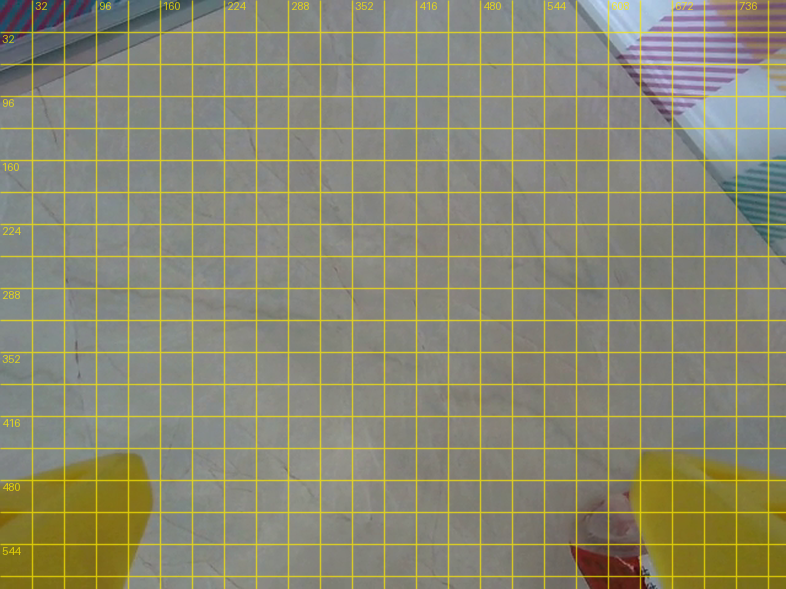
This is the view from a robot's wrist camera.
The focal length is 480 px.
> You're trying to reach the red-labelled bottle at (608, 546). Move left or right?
right
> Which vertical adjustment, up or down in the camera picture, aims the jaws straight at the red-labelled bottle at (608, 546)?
down
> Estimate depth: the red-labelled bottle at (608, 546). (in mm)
270
